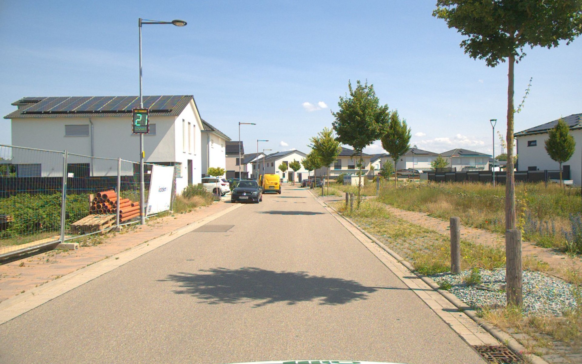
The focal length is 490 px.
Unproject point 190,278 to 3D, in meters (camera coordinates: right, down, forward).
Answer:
(-1.63, 1.47, 7.60)

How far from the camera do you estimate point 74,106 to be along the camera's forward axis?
113 ft

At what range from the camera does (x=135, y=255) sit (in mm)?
9908

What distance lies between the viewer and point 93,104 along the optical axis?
3478cm

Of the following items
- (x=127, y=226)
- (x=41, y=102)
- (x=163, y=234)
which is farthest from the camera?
(x=41, y=102)

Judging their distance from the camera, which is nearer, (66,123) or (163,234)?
(163,234)

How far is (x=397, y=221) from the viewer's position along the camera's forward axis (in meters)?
17.0

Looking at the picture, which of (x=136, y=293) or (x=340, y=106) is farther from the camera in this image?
(x=340, y=106)

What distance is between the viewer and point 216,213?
21956mm

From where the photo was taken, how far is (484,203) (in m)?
17.8

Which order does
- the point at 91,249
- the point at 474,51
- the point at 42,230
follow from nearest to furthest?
the point at 474,51 < the point at 91,249 < the point at 42,230

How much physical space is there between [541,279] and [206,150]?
43.2 meters

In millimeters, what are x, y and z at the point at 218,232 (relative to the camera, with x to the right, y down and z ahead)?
(-2247, 1480, 14286)

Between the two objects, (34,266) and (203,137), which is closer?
(34,266)

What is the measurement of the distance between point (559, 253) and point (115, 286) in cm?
787

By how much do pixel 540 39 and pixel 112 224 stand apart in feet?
37.3

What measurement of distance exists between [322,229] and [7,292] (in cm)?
992

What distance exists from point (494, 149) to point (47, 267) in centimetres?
3484

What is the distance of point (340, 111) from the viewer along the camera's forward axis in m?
22.2

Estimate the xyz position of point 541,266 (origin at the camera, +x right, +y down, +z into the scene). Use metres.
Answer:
(3.94, 1.34, 7.83)

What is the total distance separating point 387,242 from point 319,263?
3.35 metres

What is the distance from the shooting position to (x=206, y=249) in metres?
10.7

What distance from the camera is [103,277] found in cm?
770
